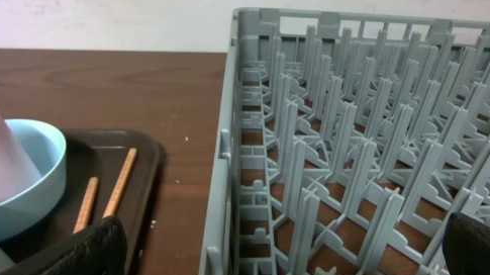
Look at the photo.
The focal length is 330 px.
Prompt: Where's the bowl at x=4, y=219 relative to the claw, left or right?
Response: My answer: left.

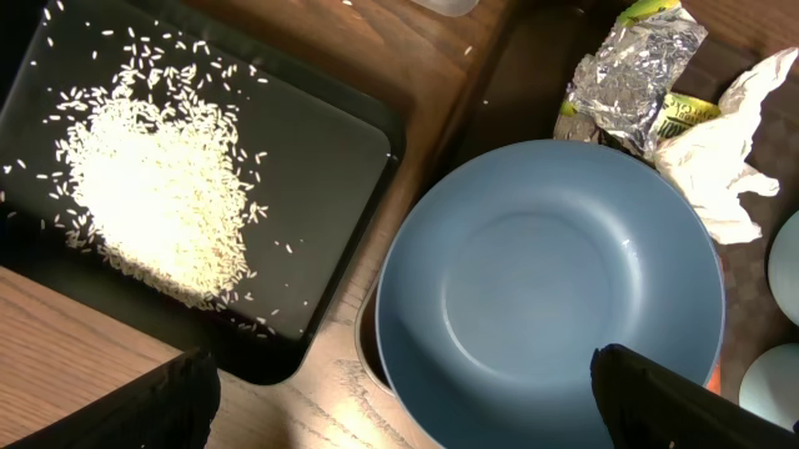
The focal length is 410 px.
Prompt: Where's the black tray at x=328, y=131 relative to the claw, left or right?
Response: My answer: left.

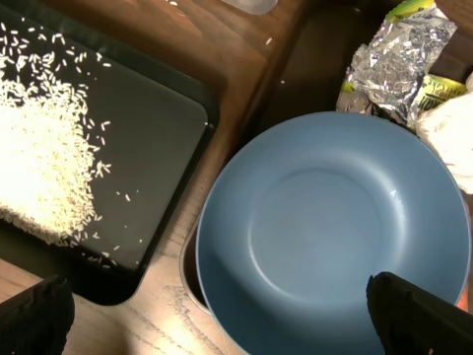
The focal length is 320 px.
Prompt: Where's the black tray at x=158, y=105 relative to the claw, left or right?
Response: My answer: left.

